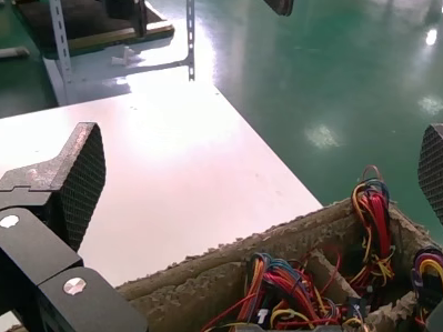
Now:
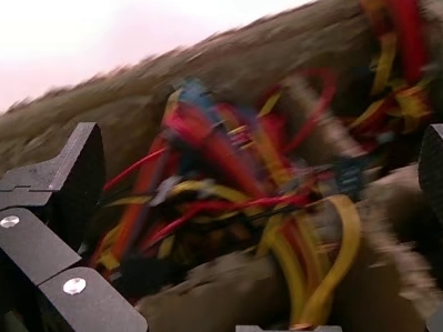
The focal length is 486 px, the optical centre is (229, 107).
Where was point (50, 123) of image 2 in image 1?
[188, 276]
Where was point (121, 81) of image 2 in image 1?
[227, 252]
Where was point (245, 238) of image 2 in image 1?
out of view
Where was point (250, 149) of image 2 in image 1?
[306, 292]
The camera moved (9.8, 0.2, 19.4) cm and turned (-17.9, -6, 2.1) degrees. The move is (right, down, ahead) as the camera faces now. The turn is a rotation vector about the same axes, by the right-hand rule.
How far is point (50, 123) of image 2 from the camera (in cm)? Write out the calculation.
Match in image 1: (188, 276)
Lens distortion: small
With the camera's turn undone = (188, 276) rotated by (17.9, 6, -2.1) degrees = (243, 118)
Parallax in x = 243 − 50 = 193 px
Pixels from centre = 243 − 229 = 14 px
Depth = (focal length × move right − pixels from centre × move ahead) ÷ parallax = (486 × 9.8 − 14 × 19.4) ÷ 193 = (4762.8 − 271.6) ÷ 193 = 4491.2 ÷ 193 = 23.3 cm
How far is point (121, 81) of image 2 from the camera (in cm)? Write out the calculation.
Match in image 1: (227, 252)
Lens distortion: small
With the camera's turn undone = (227, 252) rotated by (17.9, 6, -2.1) degrees = (280, 95)
Parallax in x = 280 − 121 = 159 px
Pixels from centre = 280 − 229 = 51 px
Depth = (focal length × move right − pixels from centre × move ahead) ÷ parallax = (486 × 9.8 − 51 × 19.4) ÷ 159 = (4762.8 − 989.4) ÷ 159 = 3773.4 ÷ 159 = 23.7 cm
